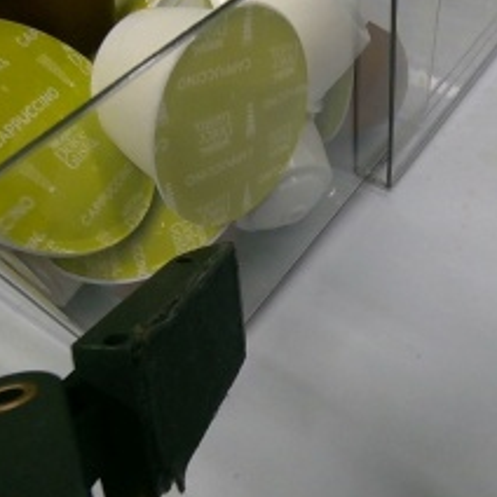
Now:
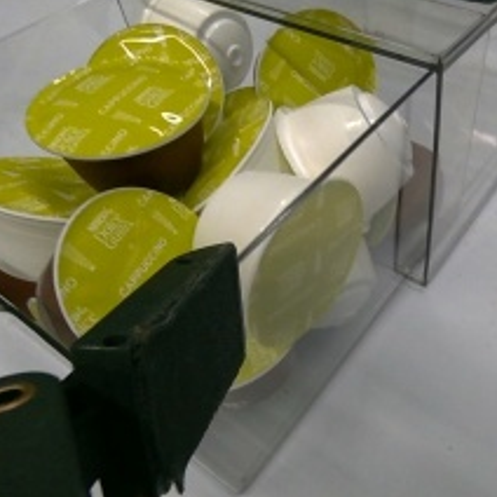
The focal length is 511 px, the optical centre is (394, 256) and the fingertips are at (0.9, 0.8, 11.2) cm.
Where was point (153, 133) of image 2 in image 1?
out of view
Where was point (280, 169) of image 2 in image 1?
[200, 7]
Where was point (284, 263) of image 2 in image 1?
[203, 107]
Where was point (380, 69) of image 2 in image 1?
out of view
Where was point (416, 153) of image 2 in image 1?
[371, 29]
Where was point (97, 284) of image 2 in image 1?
out of view
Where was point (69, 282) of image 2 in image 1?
out of view
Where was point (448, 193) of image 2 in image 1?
[412, 95]
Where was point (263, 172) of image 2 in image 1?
[178, 7]
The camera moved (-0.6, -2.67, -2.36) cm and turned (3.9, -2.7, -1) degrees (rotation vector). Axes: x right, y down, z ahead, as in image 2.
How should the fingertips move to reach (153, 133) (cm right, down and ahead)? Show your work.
In image 1: out of view, so can't triangulate
Estimated depth ≈ 14.9 cm
Right of the camera = (x − centre x) × depth / focal length = (153 − 394) × 14.9 / 511 = -7.0 cm
Down from the camera = (y − centre y) × depth / focal length = (133 − 256) × 14.9 / 511 = -3.6 cm
Offset = (right, down, depth) − fingertips = (-7.0, -3.6, 14.9) − (0.9, 0.8, 11.2) = (-7.9, -4.4, 3.7) cm
Would the fingertips close on that exact spot? no
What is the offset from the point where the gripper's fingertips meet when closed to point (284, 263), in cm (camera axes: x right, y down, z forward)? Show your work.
In image 1: (203, 107)
Lens distortion: small
Corrected for the turn = (203, 107) rotated by (-3.9, 2.7, 1) degrees = (235, 143)
Parallax in y = 143 − 263 = -120 px
Pixels from centre = 143 − 256 = -113 px
Depth = (focal length × move down − pixels from centre × move ahead) / parallax = (511 × (-2.67) − (-113) × (-2.36)) / (-120) = (-1364.37 − 266.68) / (-120) = -1631.05 / (-120) = 13.6 cm
Right of the camera = (x − centre x) × depth / focal length = (284 − 394) × 13.6 / 511 = -2.9 cm
Down from the camera = (y − centre y) × depth / focal length = (263 − 256) × 13.6 / 511 = 0.2 cm
Offset = (right, down, depth) − fingertips = (-2.9, 0.2, 13.6) − (0.9, 0.8, 11.2) = (-3.8, -0.6, 2.4) cm
Would the fingertips close on that exact spot? no
